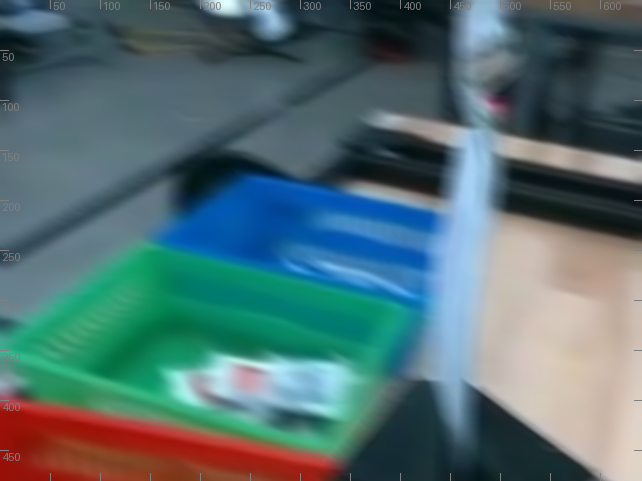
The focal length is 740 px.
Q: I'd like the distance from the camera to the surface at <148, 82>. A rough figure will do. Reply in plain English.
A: 385 cm from the camera.
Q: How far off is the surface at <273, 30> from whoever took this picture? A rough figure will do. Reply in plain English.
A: Its depth is about 415 cm.
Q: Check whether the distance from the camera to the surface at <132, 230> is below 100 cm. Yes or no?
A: No.
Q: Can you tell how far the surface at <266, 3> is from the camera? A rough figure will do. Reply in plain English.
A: Looks like 409 cm.
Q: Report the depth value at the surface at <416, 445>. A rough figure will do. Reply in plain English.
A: Approximately 8 cm.
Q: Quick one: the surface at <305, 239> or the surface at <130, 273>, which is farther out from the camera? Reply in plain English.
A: The more distant is the surface at <305, 239>.
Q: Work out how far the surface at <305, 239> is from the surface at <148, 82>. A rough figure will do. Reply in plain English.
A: Estimated: 356 cm.
